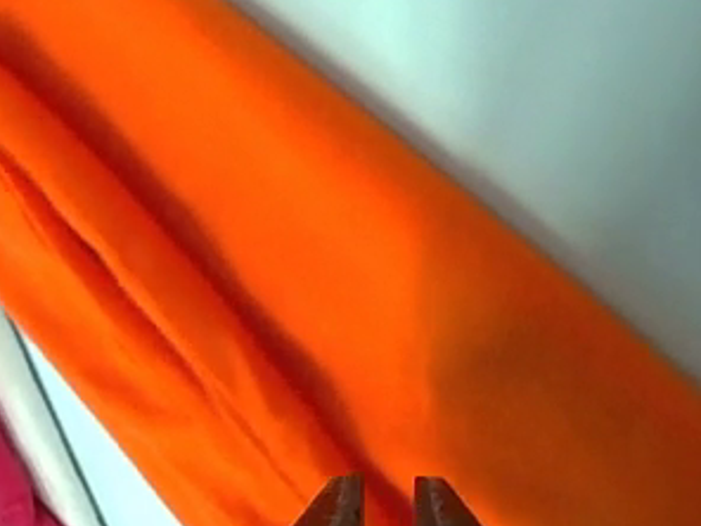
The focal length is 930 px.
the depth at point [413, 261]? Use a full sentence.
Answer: The z-distance from the camera to point [413, 261] is 5.8 in.
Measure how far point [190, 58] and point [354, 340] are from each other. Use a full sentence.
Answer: The actual distance between point [190, 58] and point [354, 340] is close to 2.3 in.
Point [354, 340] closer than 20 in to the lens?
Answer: yes
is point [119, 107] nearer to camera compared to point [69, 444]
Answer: yes
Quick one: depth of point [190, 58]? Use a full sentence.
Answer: From where the picture was taken, point [190, 58] is about 6.8 in away.
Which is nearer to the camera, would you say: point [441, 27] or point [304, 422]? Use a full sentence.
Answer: Between point [441, 27] and point [304, 422], the one more in the foreground is point [441, 27].
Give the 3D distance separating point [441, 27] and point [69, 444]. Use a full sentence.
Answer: The actual distance between point [441, 27] and point [69, 444] is close to 13.9 in.
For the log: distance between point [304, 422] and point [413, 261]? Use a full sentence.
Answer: Point [304, 422] and point [413, 261] are 2.5 in apart.
